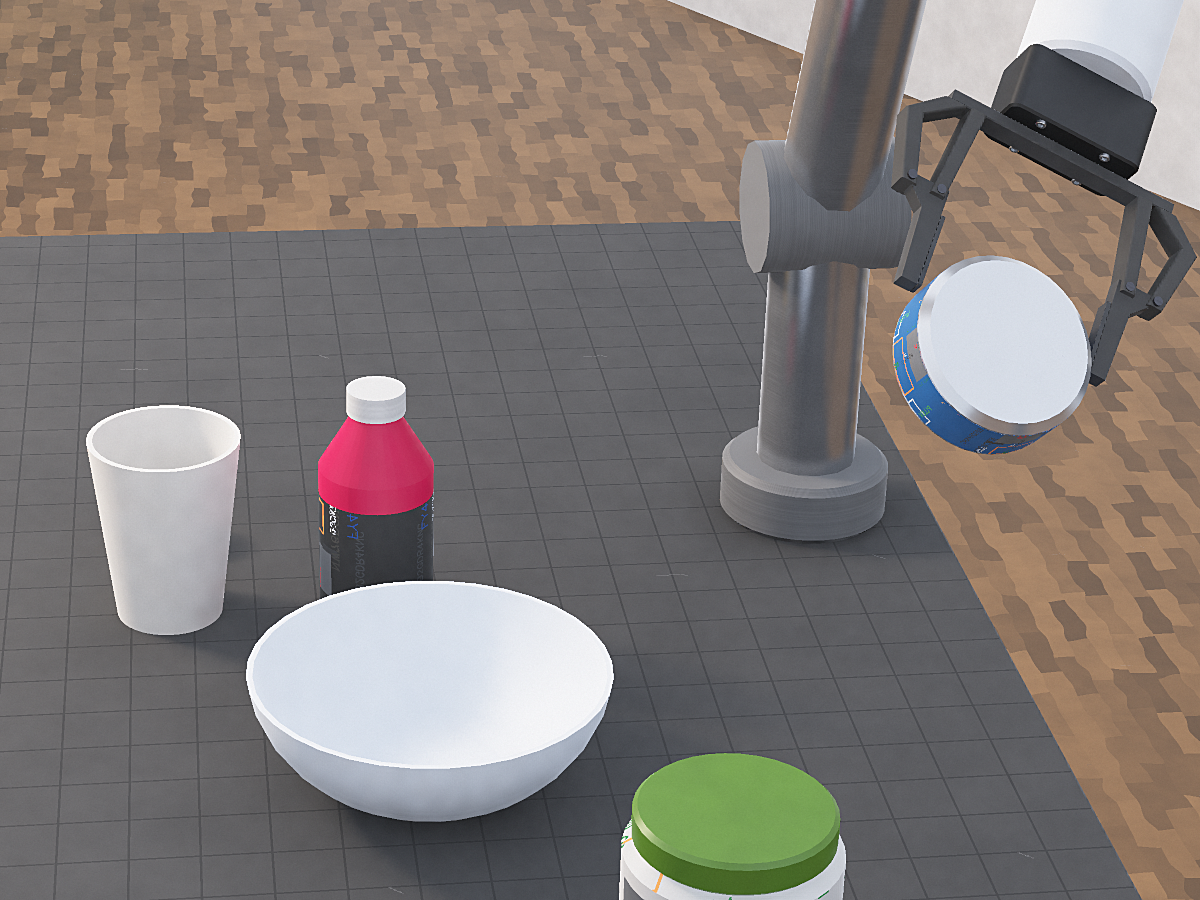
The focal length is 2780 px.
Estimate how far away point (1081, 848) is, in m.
1.318
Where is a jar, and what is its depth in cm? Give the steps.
Pixel: (732, 833)
Edges: (627, 826), (839, 826)
Size in the image = 839 - 627 = 212 px
Physical size ≈ 8.3 cm
Distance = focal length × physical size / size in the image = 2780 × 8.3 / 212 = 108.8 cm
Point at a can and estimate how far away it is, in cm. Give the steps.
Pixel: (991, 355)
Edges: (916, 415), (1066, 295)
Size in the image = √((1066 - 916)² + (415 - 295)²) = 192 px
Physical size ≈ 8.8 cm
Distance = focal length × physical size / size in the image = 2780 × 8.8 / 192 = 127.4 cm
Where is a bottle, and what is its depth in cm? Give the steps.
Pixel: (375, 494)
Edges: (375, 376), (375, 584)
Size in the image = 584 - 376 = 208 px
Physical size ≈ 10.7 cm
Distance = focal length × physical size / size in the image = 2780 × 10.7 / 208 = 143.0 cm
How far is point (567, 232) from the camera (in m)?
2.004
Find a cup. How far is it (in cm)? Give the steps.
Pixel: (166, 512)
Edges: (157, 406), (197, 629)
Size in the image = √((197 - 157)² + (629 - 406)²) = 227 px
Physical size ≈ 12.1 cm
Distance = focal length × physical size / size in the image = 2780 × 12.1 / 227 = 148.2 cm
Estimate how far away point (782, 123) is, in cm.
429.8
